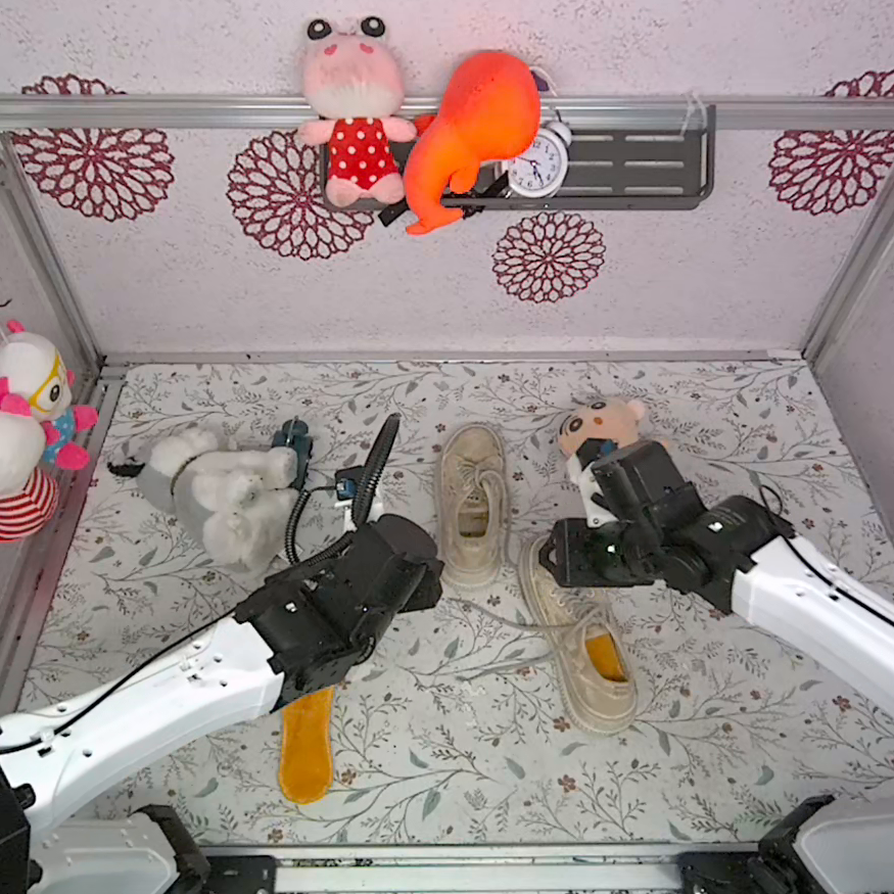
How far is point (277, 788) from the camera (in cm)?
82.1
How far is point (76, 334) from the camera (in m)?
1.225
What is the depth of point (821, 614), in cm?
51.0
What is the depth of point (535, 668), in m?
0.907
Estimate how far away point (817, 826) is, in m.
0.641
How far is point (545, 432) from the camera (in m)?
1.148
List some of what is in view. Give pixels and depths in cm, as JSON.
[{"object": "orange plush toy", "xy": [487, 112], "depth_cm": 84.3}, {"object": "teal handheld device", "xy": [293, 434], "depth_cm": 102.3}, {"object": "white alarm clock", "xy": [542, 172], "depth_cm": 91.9}, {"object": "white plush yellow glasses", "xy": [29, 376], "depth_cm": 95.5}, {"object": "pink frog plush red dress", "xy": [356, 77], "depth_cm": 83.5}]
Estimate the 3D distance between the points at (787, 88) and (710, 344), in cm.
43.4
